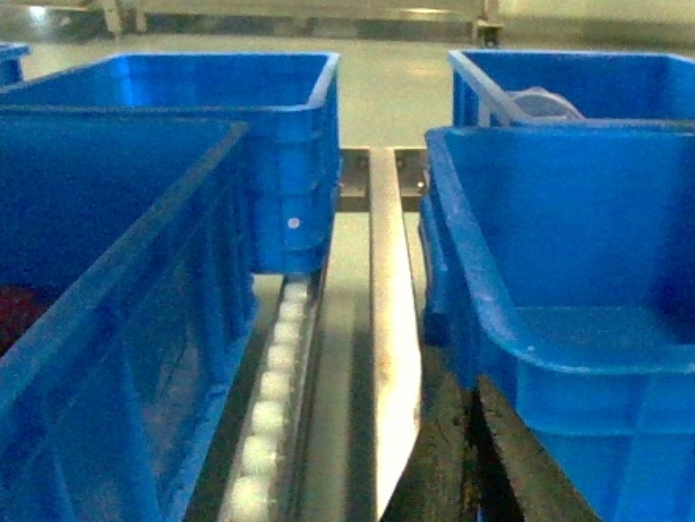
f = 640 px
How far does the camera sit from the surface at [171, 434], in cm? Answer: The surface at [171, 434] sits 36cm from the camera.
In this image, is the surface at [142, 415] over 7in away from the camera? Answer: yes
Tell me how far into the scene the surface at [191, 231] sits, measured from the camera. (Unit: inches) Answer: Measured from the camera, the surface at [191, 231] is 15in away.
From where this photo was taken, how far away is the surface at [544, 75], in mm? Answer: The distance from the camera to the surface at [544, 75] is 912mm.
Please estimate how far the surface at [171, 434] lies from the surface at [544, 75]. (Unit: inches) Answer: The surface at [171, 434] and the surface at [544, 75] are 30in apart.
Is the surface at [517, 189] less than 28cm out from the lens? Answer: no
